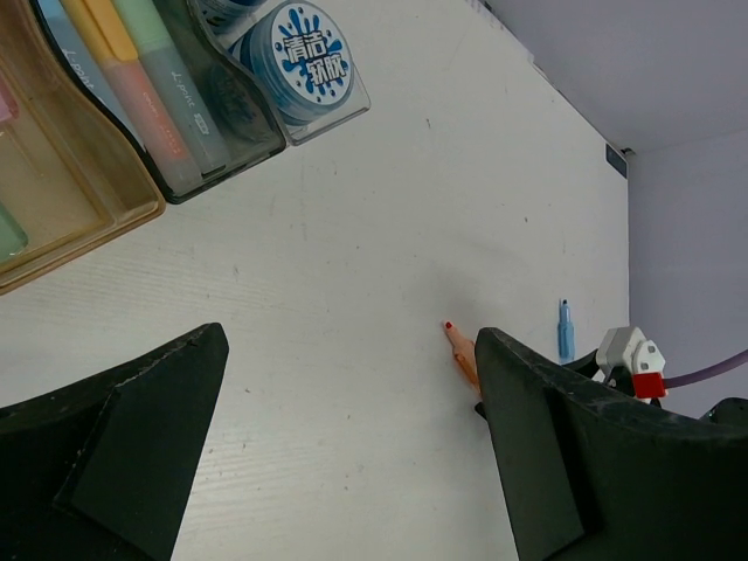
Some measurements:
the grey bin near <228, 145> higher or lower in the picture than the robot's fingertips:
higher
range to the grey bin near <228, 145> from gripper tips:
0.192 m
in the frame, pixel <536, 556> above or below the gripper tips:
below
